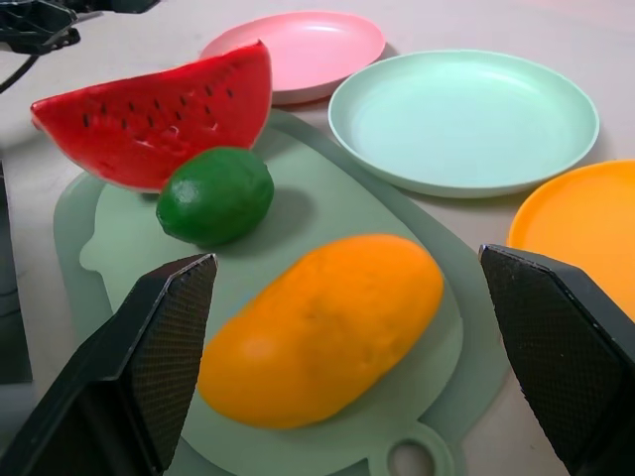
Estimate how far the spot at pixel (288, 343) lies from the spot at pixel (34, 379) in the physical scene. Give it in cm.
~15 centimetres
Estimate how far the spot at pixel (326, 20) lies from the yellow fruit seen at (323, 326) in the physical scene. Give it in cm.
~43 centimetres
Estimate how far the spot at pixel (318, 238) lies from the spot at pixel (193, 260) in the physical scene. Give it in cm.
~16 centimetres
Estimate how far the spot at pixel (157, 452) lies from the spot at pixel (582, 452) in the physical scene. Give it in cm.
~7 centimetres
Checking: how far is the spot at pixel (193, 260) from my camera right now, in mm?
~89 millimetres
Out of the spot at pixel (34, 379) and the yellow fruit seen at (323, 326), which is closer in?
The yellow fruit seen at (323, 326)
